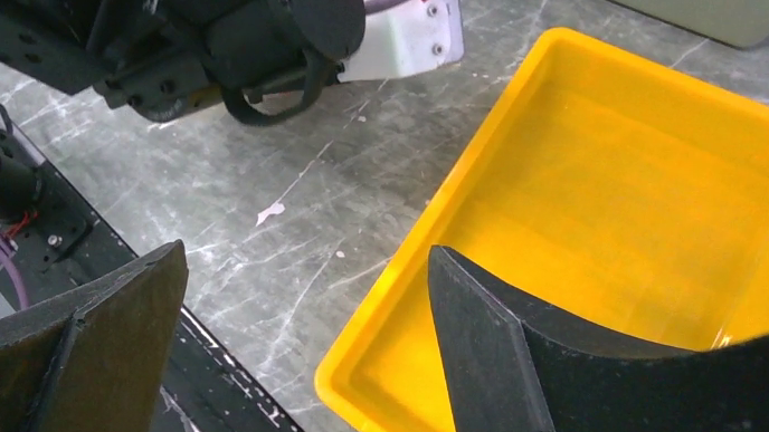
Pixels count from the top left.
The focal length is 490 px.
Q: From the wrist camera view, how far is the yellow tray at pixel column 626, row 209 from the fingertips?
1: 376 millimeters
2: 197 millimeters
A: 1: 376 millimeters
